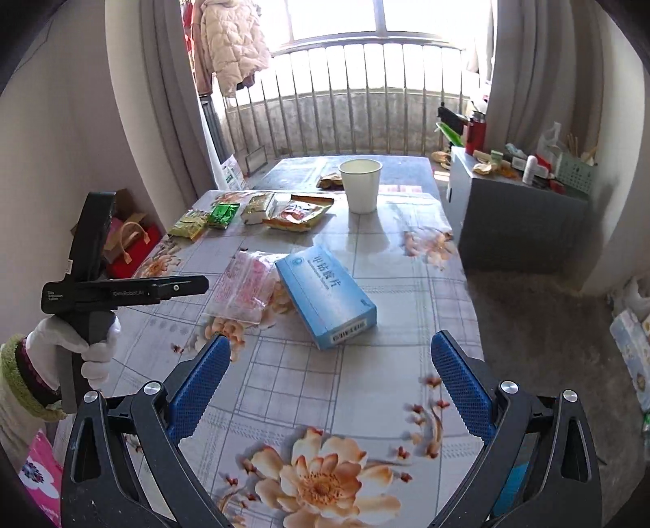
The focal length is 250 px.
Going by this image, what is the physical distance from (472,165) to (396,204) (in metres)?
0.536

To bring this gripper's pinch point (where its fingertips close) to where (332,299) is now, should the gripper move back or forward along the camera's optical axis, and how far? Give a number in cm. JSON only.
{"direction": "forward", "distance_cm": 12.8}

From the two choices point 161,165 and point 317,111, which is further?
point 317,111

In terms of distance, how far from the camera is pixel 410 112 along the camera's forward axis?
63.12 inches

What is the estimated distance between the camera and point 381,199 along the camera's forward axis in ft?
1.512

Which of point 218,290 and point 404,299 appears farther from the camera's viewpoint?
point 218,290

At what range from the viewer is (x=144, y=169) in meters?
0.862

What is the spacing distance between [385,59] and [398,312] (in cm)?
195.1

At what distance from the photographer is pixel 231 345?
26.0cm

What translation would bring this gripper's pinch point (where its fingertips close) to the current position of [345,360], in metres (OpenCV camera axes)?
(0.011, 0.057, 0.107)

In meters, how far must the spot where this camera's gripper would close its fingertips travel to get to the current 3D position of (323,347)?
0.123

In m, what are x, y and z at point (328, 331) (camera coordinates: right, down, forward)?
(-0.004, 0.061, 0.232)

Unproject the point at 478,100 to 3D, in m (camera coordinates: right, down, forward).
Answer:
(0.805, -0.921, 0.975)

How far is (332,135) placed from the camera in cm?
187.8

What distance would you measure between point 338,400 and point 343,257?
0.198 meters

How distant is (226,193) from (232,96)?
1.286 meters

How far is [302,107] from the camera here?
5.719ft

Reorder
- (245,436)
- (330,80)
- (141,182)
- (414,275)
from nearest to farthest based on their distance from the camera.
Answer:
(245,436) → (414,275) → (141,182) → (330,80)

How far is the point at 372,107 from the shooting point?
5.414 ft

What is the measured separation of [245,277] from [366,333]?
18.2 centimetres

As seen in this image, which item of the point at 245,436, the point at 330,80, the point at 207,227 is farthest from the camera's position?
the point at 330,80

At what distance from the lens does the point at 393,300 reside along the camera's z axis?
28.4 cm

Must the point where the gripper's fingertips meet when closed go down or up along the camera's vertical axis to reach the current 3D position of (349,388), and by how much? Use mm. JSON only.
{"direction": "down", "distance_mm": 77}

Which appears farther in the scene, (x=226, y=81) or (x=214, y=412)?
(x=226, y=81)

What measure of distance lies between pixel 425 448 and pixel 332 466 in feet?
0.259

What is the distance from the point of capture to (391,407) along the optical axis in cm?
19.4

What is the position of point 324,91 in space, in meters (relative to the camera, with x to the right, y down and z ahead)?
(-0.067, -1.399, 1.622)
